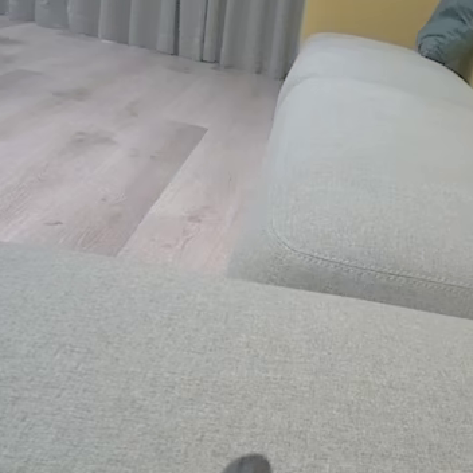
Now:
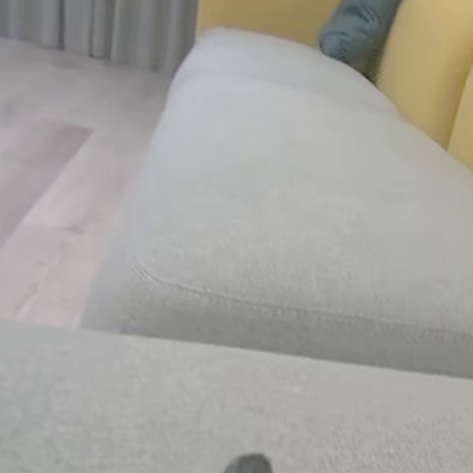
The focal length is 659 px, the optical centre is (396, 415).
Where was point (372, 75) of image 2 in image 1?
[467, 76]
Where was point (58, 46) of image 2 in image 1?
[173, 52]
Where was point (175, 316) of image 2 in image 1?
[307, 278]
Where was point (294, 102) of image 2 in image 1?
[398, 101]
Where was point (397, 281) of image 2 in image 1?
out of view
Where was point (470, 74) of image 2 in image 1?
out of view
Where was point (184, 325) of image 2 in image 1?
[314, 286]
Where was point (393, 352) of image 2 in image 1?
out of view
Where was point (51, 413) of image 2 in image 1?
[244, 326]
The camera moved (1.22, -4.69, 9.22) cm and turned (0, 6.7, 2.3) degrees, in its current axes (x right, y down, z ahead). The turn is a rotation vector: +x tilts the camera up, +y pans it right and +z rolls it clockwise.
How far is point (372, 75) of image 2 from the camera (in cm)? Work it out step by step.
Same point in image 1: (467, 76)
Lens distortion: small
Without the rotation = (467, 76) rotated by (0, -6.7, -2.3) degrees = (376, 77)
Parallax in x = 376 - 372 = 4 px, too small to triangulate
Depth: about 222.6 cm
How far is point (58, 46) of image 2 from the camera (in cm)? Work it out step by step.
Same point in image 1: (173, 52)
Lens distortion: too large to triangulate
Depth: about 310.5 cm
